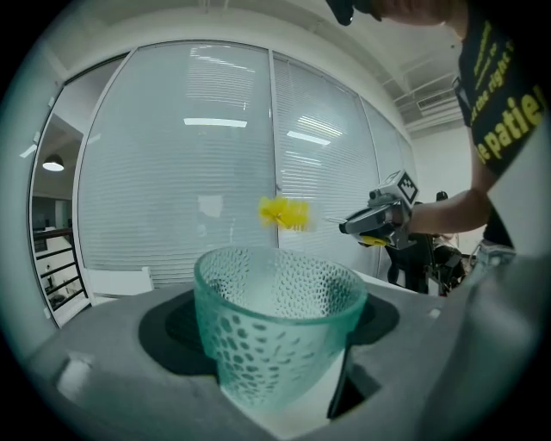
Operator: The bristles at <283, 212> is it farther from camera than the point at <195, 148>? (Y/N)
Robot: N
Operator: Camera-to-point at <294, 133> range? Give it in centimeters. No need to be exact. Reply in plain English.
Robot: The point at <294, 133> is at a depth of 70 cm.
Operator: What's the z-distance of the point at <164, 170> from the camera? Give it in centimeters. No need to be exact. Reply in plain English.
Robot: Seen from the camera, the point at <164, 170> lies at a depth of 45 cm.
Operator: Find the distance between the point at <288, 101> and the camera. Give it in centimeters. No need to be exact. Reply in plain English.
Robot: The z-distance from the camera to the point at <288, 101> is 68 cm.
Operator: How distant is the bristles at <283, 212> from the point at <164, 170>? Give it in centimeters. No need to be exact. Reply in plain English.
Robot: Going straight from the point at <164, 170> to the bristles at <283, 212> covers 58 cm.
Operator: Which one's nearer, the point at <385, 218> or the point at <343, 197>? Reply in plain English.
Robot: Comparing the point at <385, 218> with the point at <343, 197>, the nearer to the camera is the point at <385, 218>.
